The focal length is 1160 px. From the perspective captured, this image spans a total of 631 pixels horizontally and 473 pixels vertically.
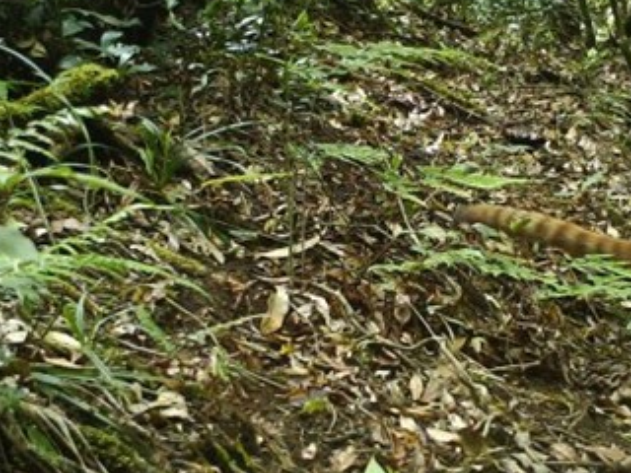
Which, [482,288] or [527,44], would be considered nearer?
[482,288]

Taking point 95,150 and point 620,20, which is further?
point 620,20

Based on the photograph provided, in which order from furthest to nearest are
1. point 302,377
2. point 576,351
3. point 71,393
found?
point 576,351
point 302,377
point 71,393

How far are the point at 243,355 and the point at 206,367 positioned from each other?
0.64 ft

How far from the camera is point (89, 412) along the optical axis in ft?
8.90

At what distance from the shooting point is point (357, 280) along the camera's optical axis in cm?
393

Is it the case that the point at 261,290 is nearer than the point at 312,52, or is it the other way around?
the point at 261,290

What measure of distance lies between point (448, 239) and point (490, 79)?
93.5 inches

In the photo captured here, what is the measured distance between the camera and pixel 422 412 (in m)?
3.34

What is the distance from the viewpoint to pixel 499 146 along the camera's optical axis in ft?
18.8

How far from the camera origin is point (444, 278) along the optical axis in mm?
4109

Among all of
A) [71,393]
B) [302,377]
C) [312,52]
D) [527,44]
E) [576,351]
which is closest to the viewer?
[71,393]

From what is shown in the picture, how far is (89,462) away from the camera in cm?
259

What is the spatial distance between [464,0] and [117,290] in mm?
5327

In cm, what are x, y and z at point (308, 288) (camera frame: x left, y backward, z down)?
(2, -381, 17)

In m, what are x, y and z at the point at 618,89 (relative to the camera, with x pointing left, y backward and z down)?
(-1.83, -6.88, -0.89)

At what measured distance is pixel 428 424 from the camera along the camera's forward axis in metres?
3.29

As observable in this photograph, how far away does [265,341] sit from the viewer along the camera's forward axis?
3.47 metres

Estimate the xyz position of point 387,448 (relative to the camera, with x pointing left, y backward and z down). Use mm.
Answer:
(-191, -3094, 560)

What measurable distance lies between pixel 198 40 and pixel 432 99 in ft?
5.21

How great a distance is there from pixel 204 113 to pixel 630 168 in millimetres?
2427

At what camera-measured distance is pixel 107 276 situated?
3331mm

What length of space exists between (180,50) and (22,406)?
265 centimetres
